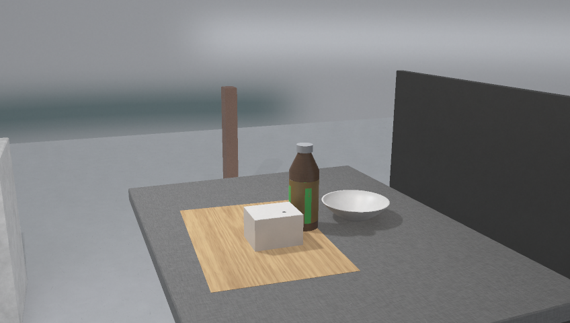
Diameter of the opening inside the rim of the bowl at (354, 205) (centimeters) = 12.7 cm
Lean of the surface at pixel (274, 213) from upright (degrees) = 90°
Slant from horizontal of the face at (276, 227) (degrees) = 90°
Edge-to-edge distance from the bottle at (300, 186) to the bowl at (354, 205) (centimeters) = 2.2 cm
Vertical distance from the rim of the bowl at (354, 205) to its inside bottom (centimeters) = 3.1 cm
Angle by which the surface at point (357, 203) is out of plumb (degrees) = 52°
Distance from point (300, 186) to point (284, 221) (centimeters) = 8.8 cm
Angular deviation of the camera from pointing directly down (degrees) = 75°
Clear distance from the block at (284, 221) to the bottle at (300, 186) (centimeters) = 0.7 cm
